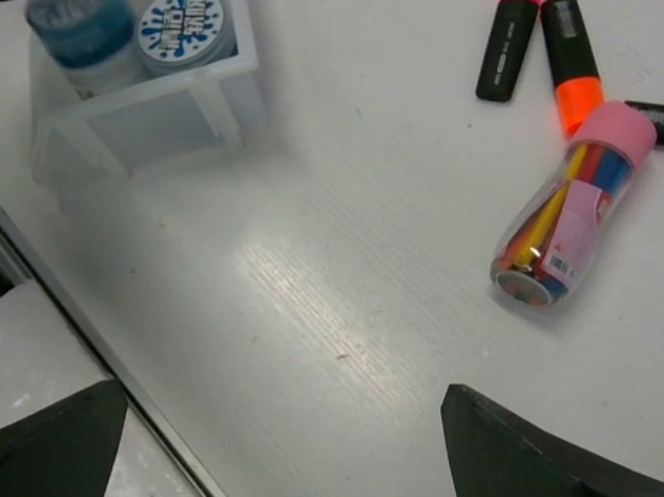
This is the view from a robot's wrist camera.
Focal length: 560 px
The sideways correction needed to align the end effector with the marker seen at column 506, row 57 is 0.14 m right.
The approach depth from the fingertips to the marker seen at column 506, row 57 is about 0.29 m.
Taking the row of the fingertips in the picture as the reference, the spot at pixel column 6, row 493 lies below it.
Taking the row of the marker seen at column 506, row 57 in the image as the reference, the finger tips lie below it.
